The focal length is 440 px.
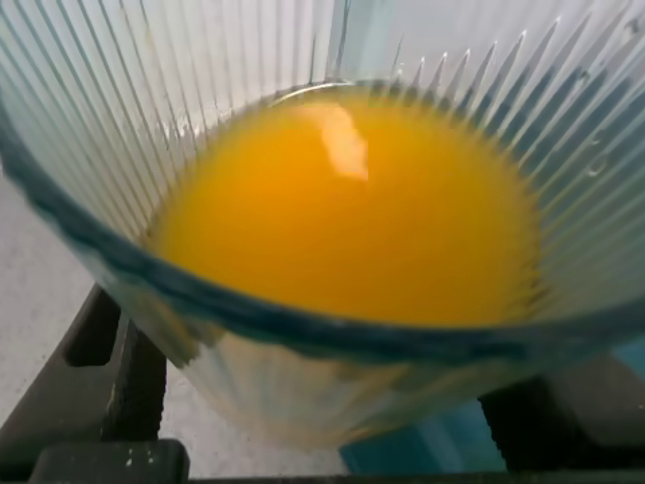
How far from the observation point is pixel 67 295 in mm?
379

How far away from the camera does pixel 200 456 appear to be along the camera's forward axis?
277 mm

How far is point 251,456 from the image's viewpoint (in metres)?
0.269

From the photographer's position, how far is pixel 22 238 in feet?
1.437

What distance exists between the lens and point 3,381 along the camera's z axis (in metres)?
0.349

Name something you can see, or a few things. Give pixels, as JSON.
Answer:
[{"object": "liquid", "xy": [350, 214]}, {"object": "cup", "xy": [188, 148]}]

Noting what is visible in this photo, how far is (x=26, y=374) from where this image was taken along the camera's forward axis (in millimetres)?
347

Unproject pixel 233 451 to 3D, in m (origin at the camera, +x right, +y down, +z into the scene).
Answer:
(-0.058, 0.134, 0.273)

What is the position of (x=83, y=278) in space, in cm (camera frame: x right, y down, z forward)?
(-22.3, 3.5, 38.2)

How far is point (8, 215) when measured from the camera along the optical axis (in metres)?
0.465

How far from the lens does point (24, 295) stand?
394 millimetres
